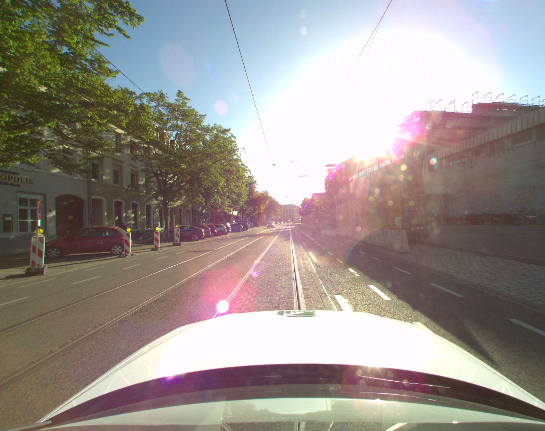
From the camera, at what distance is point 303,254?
10.4m

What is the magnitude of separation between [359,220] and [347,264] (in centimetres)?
936

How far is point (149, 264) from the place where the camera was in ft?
31.7

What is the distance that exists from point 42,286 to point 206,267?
4.18 metres

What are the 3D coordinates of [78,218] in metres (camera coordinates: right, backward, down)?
(-13.66, -18.14, 0.23)

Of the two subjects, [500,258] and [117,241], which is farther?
[117,241]

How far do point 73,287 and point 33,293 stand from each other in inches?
30.2

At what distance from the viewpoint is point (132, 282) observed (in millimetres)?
6731

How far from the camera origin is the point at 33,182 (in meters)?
15.1

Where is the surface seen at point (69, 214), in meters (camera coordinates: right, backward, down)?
(-13.75, -17.51, -0.06)

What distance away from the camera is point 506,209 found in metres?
24.9

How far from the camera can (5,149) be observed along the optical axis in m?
8.14

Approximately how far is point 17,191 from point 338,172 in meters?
74.5

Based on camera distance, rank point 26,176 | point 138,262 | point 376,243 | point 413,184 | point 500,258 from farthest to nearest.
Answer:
1. point 413,184
2. point 26,176
3. point 376,243
4. point 138,262
5. point 500,258

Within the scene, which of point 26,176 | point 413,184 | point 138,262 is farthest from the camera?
point 413,184

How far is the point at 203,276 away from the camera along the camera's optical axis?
6.89 m

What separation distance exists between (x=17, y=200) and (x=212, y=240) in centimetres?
1162

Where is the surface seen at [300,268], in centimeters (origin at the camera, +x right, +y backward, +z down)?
(91, -725, 164)

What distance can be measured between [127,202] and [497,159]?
133ft

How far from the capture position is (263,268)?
7629mm

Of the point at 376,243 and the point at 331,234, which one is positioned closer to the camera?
the point at 376,243

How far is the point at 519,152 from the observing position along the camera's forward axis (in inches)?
926

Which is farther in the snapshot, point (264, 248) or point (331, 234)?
point (331, 234)
